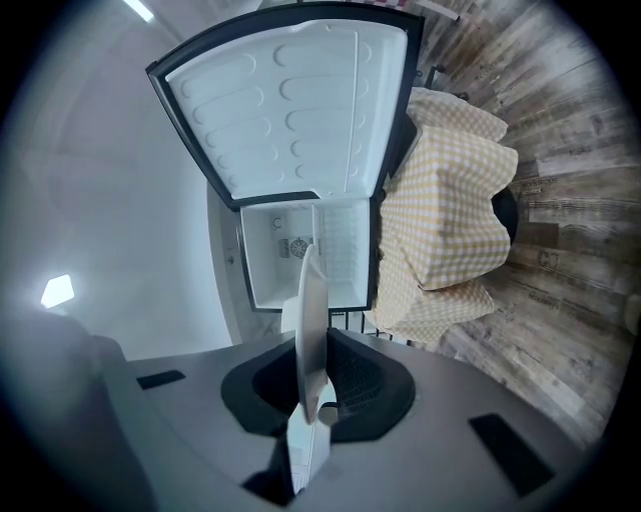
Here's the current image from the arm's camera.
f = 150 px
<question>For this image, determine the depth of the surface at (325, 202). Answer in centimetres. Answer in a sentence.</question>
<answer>The image puts the surface at (325, 202) at a depth of 48.0 centimetres.</answer>
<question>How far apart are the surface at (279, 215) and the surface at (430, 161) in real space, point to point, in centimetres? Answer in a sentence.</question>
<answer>Measured in 3D, the distance from the surface at (279, 215) to the surface at (430, 161) is 58.8 centimetres.</answer>
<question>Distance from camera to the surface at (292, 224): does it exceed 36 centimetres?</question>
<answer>yes</answer>
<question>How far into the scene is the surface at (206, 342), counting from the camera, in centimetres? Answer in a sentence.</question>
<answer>Along the camera's viewing axis, the surface at (206, 342) is 161.9 centimetres out.</answer>
